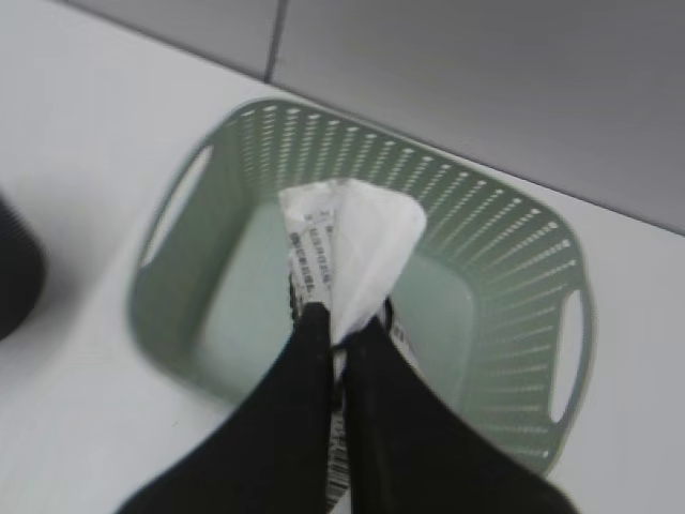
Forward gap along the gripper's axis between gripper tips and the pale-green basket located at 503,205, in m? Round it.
0.16

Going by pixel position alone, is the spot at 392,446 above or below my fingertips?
below

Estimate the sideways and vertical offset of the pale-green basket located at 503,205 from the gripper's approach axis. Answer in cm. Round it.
9 right; 3 down

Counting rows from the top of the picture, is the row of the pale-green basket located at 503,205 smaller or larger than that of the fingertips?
smaller

